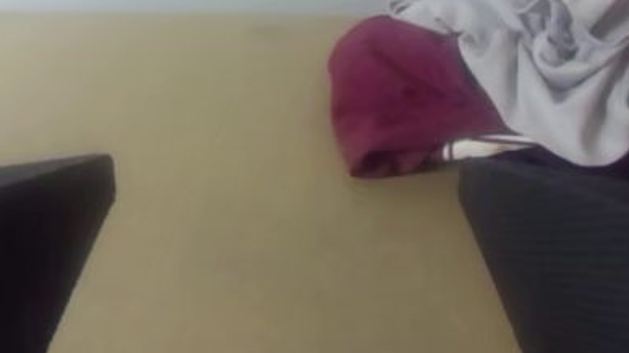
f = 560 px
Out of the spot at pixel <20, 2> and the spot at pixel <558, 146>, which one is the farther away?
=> spot at pixel <20, 2>
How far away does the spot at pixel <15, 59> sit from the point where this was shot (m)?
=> 0.457
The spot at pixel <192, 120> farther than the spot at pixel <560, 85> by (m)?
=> 0.123
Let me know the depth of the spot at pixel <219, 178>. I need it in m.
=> 0.334
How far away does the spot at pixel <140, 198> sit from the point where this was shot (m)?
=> 0.315
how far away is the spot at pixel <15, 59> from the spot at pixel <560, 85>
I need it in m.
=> 0.451
